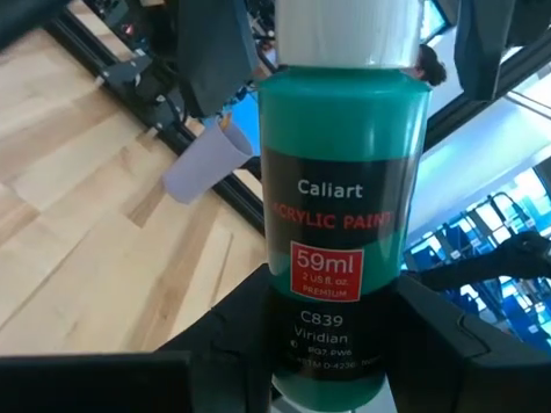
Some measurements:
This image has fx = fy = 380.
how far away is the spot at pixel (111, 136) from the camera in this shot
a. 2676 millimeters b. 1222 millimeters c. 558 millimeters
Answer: c
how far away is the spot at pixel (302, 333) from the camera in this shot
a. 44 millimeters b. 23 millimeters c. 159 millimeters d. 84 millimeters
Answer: d
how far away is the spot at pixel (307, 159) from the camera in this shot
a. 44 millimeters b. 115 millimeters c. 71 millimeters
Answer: c
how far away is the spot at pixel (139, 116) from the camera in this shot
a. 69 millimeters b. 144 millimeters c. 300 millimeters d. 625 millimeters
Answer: d
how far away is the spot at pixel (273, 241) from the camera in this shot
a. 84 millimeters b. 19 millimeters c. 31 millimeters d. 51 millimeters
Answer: a
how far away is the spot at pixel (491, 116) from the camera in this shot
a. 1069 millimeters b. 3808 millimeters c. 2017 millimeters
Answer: b
